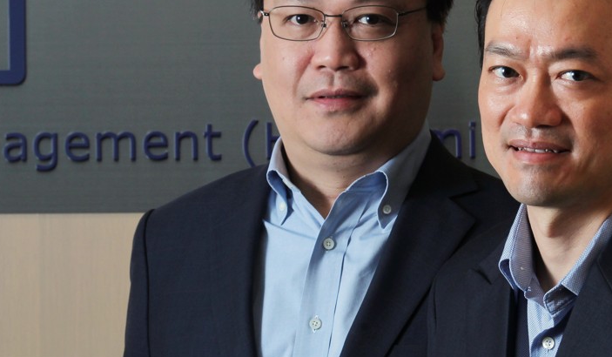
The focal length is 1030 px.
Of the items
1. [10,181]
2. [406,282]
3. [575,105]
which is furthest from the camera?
[10,181]

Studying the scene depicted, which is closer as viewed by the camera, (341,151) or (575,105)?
(575,105)

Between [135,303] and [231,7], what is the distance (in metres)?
0.98

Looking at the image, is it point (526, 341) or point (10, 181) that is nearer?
point (526, 341)

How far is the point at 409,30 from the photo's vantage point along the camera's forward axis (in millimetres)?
1752

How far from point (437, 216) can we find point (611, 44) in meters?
0.54

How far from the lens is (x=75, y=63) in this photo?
2.60 m

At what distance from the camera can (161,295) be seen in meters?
1.88

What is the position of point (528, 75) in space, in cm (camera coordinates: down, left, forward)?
(-13, -28, 132)

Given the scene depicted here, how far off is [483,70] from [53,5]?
151 centimetres

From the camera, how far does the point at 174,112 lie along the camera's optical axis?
262 cm

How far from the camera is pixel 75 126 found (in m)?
2.60

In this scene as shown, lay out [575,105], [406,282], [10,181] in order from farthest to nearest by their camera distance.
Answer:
[10,181], [406,282], [575,105]

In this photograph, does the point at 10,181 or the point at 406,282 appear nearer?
the point at 406,282

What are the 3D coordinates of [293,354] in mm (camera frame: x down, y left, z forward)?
(288, 21, 1697)

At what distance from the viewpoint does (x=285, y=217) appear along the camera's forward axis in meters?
1.85

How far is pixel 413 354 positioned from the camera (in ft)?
5.40

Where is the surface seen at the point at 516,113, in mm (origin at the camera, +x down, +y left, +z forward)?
(-82, -265, 1315)

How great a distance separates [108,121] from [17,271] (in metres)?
0.45

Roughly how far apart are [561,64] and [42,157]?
164cm

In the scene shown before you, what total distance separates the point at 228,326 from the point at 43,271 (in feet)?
3.34

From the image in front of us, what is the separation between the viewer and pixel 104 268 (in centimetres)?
263

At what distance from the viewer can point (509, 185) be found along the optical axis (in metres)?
1.34
